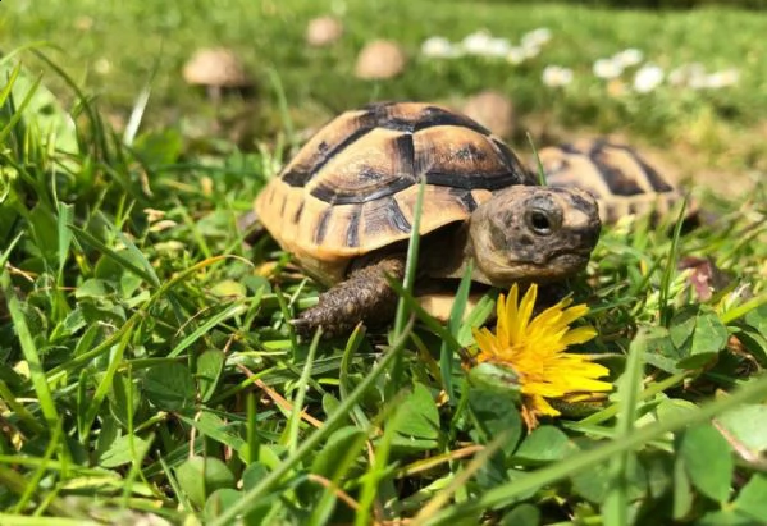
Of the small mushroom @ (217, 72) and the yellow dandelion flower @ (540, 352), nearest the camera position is the yellow dandelion flower.
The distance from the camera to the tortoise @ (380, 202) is 22.3 centimeters.
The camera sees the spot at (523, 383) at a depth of 18.0 centimeters.
